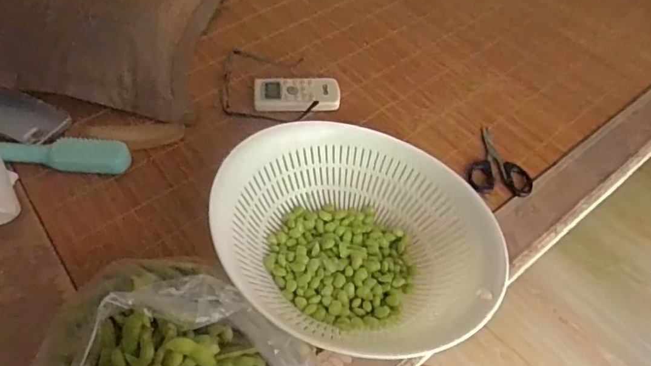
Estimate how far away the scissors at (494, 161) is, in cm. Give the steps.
Opposite edges: (480, 132), (532, 191)
Real span across the view ≈ 10.5 cm
Span in pixels = sqrt((532 - 480)^2 + (191 - 132)^2) = 79 px
Focal length ≈ 470 px
Distance = focal length * real span / span in pixels = 470 * 10.5 / 79 = 62.5 cm
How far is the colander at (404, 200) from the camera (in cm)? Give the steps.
Opposite edges: (211, 239), (504, 239)
Real span across the view ≈ 30.8 cm
Span in pixels = 504 - 211 = 293 px
Distance = focal length * real span / span in pixels = 470 * 30.8 / 293 = 49.4 cm
